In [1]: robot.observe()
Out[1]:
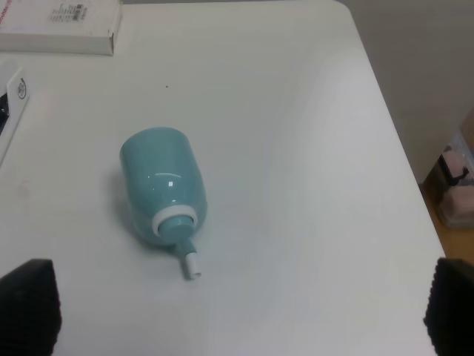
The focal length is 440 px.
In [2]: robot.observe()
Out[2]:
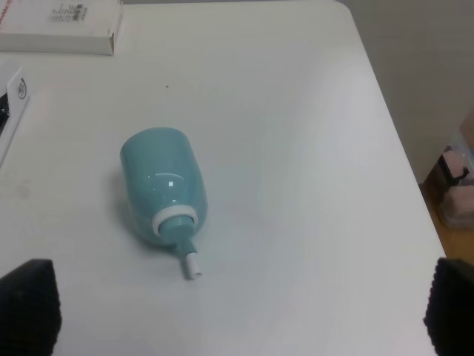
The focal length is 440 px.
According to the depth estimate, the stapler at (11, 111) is 46.8 centimetres from the camera.
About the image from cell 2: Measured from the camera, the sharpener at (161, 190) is 34.2 centimetres away.
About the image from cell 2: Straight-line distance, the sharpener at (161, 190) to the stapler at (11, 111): 23.0 centimetres.
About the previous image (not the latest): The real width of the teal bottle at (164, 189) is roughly 6.3 centimetres.
